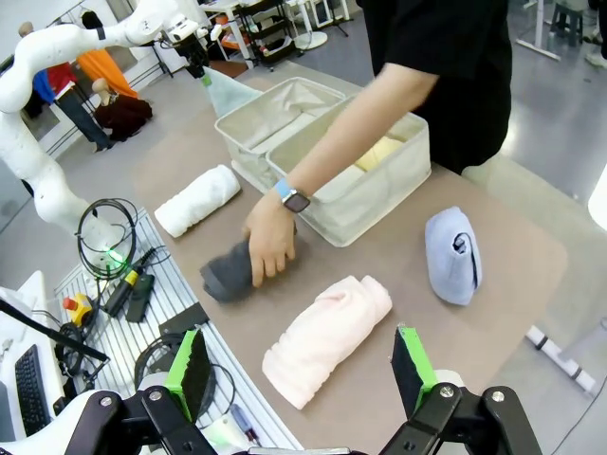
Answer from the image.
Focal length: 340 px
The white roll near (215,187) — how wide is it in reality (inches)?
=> 3.3 inches
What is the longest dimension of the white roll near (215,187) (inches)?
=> 8.3 inches
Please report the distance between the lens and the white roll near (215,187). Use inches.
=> 31.1 inches
